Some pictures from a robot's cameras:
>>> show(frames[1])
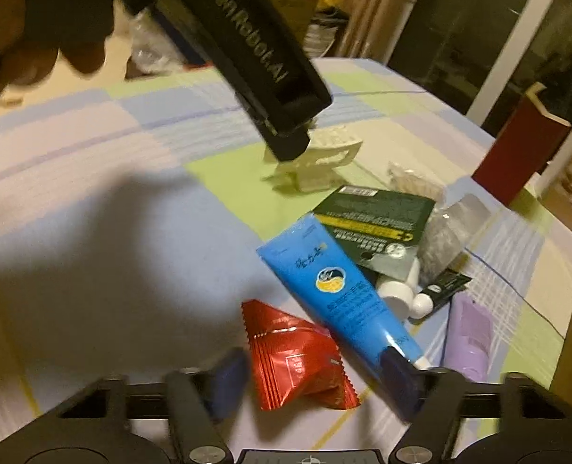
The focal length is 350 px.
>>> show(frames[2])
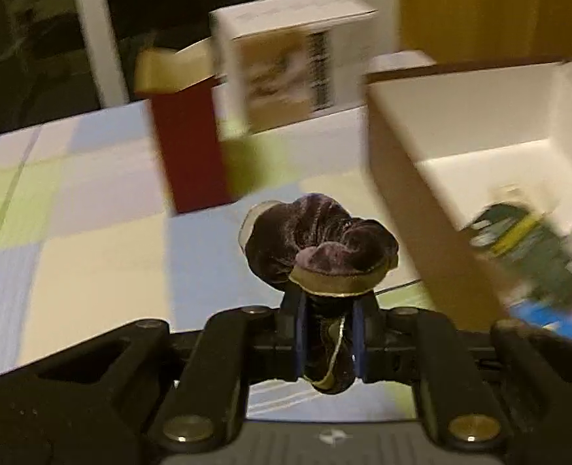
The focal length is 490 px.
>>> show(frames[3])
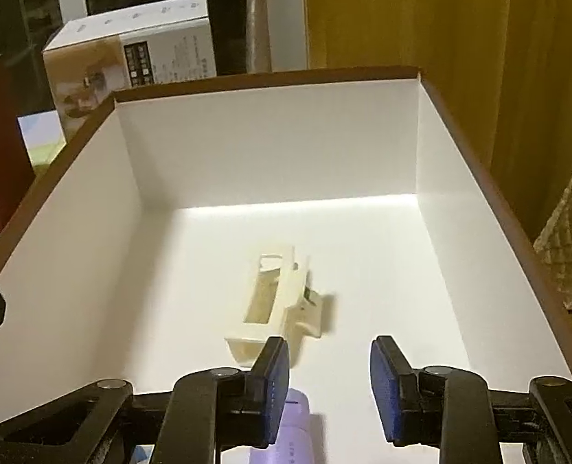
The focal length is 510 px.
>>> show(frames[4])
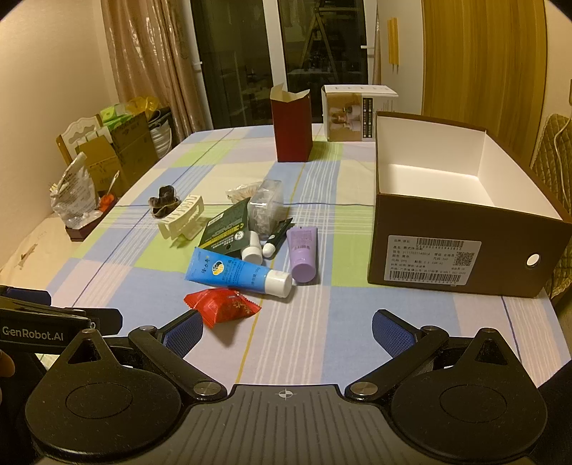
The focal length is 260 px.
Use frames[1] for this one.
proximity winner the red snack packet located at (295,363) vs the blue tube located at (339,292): The red snack packet.
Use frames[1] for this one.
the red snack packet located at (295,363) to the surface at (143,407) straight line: 7.5 centimeters.
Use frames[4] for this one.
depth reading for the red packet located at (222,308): 25.3 centimeters.
